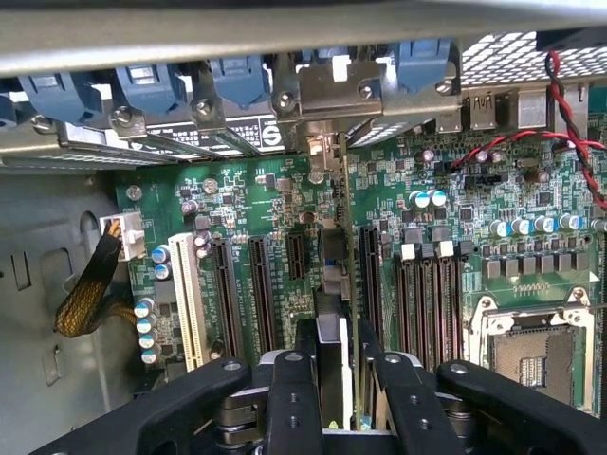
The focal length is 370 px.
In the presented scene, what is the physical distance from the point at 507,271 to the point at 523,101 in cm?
9.1

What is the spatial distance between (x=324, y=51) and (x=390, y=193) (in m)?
0.131

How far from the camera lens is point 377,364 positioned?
0.107m

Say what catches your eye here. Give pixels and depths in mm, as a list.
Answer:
- gpu (331, 354): 130 mm

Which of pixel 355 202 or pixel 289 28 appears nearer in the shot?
pixel 289 28

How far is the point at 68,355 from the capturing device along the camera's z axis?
0.164 metres

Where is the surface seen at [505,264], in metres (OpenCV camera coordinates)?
(0.114, 0.019, 0.207)

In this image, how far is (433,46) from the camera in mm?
79

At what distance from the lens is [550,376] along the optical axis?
0.223m

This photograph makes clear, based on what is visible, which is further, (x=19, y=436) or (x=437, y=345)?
(x=437, y=345)

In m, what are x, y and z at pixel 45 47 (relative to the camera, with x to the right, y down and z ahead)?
(-0.036, -0.026, 0.051)

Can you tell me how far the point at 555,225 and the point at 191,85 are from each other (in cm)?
20.7

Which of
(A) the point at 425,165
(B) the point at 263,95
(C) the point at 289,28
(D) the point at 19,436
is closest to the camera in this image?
(C) the point at 289,28

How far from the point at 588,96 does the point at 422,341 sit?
158mm

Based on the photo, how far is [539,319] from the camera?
218mm

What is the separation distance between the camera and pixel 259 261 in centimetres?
20.3

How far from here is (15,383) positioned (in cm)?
13.4

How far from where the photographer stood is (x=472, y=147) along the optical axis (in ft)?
0.672
